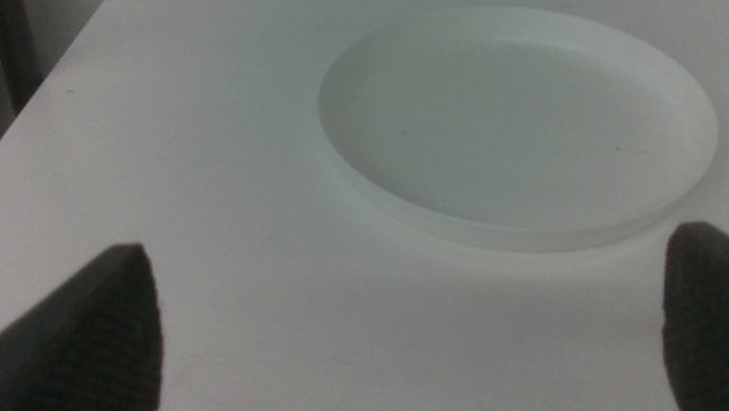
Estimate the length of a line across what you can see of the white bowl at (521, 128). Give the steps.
Real size ≈ 18.0 cm
Opposite edges: (324, 129), (717, 129)
Size in the image = 717 − 324 = 393 px
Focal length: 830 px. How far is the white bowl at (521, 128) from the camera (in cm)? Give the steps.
Depth = focal length × real size ÷ size in the image = 830 × 18.0 ÷ 393 = 38.0 cm
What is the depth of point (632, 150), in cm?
38.6
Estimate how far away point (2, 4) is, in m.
0.424
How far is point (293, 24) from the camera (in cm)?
50.0
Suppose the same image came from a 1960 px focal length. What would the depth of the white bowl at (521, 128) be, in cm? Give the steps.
Depth = focal length × real size ÷ size in the image = 1960 × 18.0 ÷ 393 = 89.8 cm
